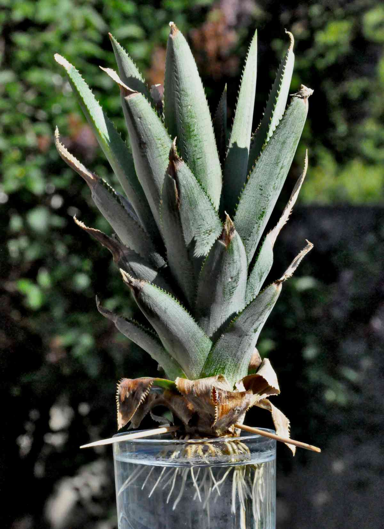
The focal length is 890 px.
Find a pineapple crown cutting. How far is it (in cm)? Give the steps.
Position in the image: (195, 232)
Edge pixels: (172, 22), (207, 435)
Size in the image = √((207 - 172)² + (435 - 22)²) = 414 px
True size ≈ 17.8 cm
Depth = focal length · true size / size in the image = 890 · 17.8 / 414 = 38.3 cm
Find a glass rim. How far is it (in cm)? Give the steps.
Position in the image: (195, 441)
Edge pixels: (112, 437), (275, 432)
Size in the image = √((275 - 112)² + (437 - 432)²) = 163 px
True size ≈ 7.0 cm
Depth = focal length · true size / size in the image = 890 · 7.0 / 163 = 38.2 cm
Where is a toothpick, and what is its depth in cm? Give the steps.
Position in the image: (132, 436)
Edge pixels: (81, 446), (179, 426)
Size in the image = √((179 - 81)² + (446 - 426)²) = 100 px
True size ≈ 4.2 cm
Depth = focal length · true size / size in the image = 890 · 4.2 / 100 = 37.4 cm
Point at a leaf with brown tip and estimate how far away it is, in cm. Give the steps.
Position in the image: (112, 208)
Edge pixels: (54, 133), (159, 266)
Size in the image = √((159 - 54)² + (266 - 133)²) = 169 px
True size ≈ 7.5 cm
Depth = focal length · true size / size in the image = 890 · 7.5 / 169 = 39.5 cm
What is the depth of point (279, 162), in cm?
38.2
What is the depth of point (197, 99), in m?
0.385
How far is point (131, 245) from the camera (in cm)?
39.8
